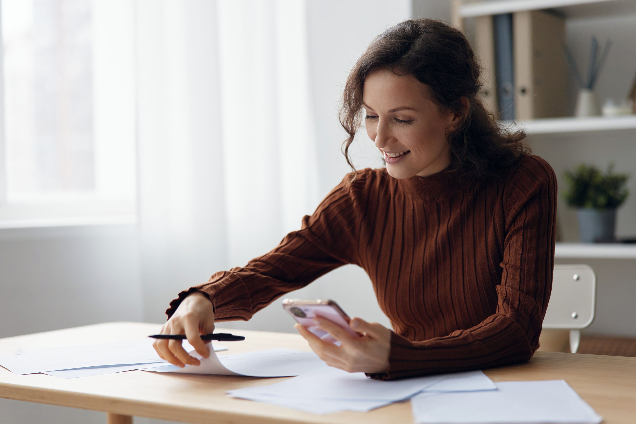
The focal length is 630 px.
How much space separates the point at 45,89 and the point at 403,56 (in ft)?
5.05

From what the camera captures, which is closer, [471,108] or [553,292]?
[471,108]

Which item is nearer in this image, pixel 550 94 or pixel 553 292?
pixel 553 292

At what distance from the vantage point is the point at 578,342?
152 cm

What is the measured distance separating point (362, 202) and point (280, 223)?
0.84 meters

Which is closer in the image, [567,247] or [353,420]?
[353,420]

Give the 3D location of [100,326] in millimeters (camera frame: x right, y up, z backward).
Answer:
(-499, -262, -1438)

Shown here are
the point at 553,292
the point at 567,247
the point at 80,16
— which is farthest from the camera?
the point at 80,16

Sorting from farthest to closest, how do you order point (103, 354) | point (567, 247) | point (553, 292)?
point (567, 247), point (553, 292), point (103, 354)

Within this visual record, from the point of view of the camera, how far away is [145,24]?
6.36 ft

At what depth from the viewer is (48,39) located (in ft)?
7.13

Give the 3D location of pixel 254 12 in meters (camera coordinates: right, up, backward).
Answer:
(-0.21, 0.67, -2.11)

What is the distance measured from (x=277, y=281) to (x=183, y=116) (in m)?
0.97

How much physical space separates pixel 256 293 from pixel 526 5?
1297mm

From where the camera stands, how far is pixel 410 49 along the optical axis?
110cm

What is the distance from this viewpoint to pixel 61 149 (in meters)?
2.21

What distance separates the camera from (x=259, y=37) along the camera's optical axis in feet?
6.93

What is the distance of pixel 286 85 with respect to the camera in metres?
2.15

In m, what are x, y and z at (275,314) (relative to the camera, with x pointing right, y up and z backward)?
(-0.14, -0.35, -2.13)

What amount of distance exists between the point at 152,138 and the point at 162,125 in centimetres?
5

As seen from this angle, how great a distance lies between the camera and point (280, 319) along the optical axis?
7.02 feet

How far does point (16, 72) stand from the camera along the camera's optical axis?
2.08 m

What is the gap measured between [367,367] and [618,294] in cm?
154
